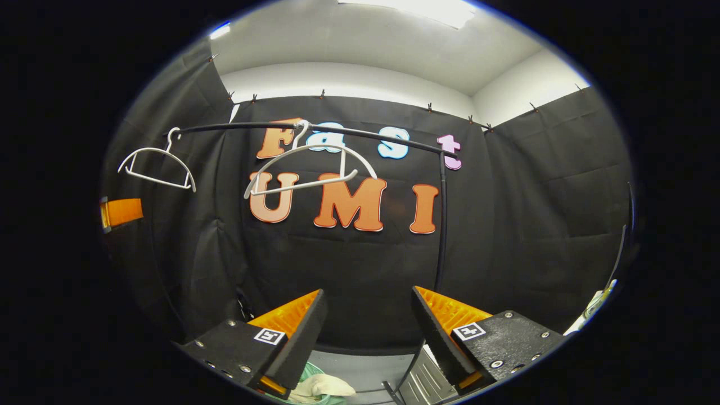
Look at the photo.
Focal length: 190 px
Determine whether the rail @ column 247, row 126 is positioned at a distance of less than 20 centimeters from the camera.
no
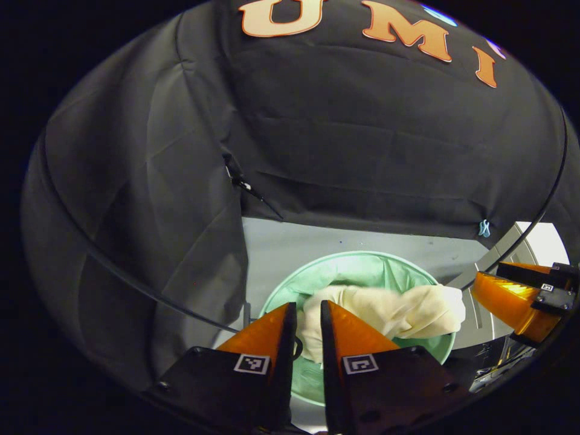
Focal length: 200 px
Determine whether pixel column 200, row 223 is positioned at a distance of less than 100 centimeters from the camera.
yes
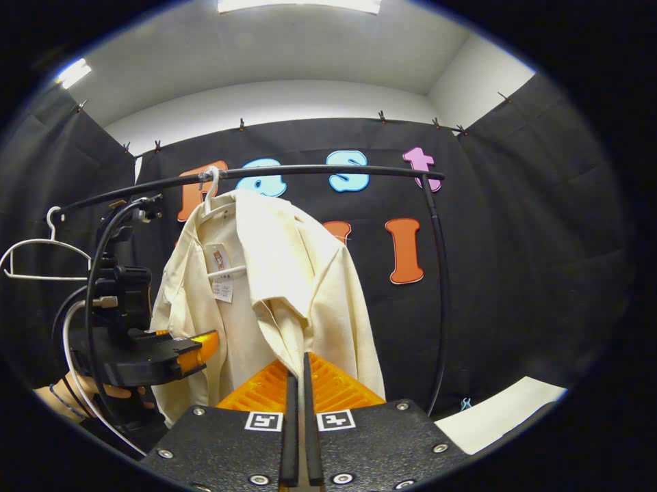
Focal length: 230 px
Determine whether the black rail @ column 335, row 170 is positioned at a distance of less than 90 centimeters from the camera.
yes
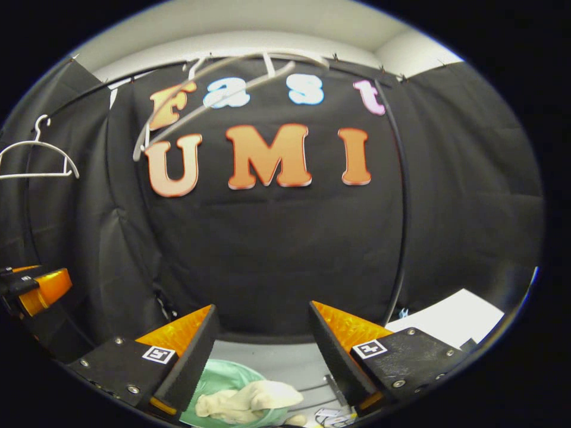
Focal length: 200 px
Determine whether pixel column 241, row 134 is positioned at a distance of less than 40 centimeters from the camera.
no
